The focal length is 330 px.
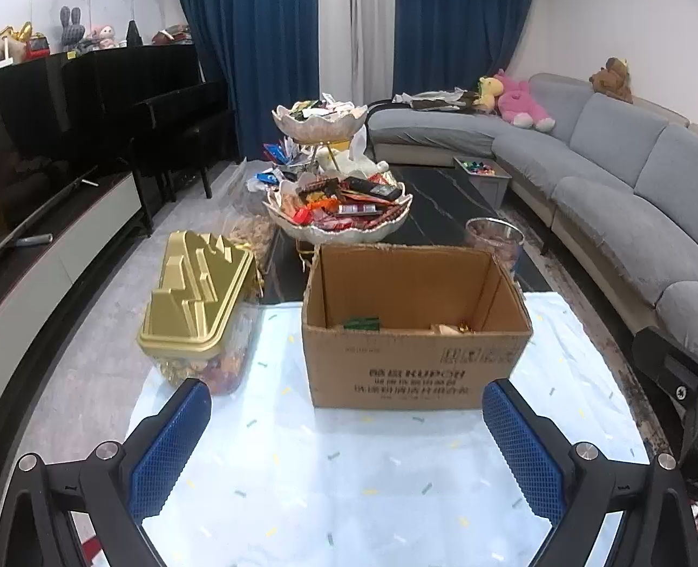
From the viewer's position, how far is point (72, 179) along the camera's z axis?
119.3cm

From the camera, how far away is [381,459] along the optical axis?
1.129 ft

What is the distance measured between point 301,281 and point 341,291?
16.8cm

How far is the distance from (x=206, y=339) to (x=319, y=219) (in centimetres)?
32.6

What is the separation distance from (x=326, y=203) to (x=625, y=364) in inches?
45.58

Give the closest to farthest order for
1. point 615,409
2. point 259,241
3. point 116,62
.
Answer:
point 615,409
point 259,241
point 116,62

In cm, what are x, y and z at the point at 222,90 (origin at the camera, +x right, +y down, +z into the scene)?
(-99.1, -152.0, 215.2)

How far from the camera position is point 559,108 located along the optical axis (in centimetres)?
176.4

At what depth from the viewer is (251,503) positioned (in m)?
0.297

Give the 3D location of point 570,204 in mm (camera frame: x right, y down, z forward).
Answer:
(875, -315, 1071)

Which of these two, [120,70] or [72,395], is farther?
[120,70]

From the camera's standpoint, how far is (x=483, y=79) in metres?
2.102

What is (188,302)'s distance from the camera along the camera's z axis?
35.5 cm

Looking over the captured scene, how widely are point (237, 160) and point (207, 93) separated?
27.47 inches

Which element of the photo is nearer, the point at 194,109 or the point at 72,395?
the point at 72,395

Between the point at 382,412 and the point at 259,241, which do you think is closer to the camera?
the point at 382,412

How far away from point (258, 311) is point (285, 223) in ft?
0.523

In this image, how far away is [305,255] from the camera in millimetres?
641

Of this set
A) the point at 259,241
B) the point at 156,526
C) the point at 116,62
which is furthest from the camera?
the point at 116,62

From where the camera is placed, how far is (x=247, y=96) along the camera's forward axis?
222.5cm

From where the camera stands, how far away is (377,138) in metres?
1.849

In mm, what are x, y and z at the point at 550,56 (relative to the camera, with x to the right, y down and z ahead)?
(1754, -1976, 1974)

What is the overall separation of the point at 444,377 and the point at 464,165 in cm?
178.2
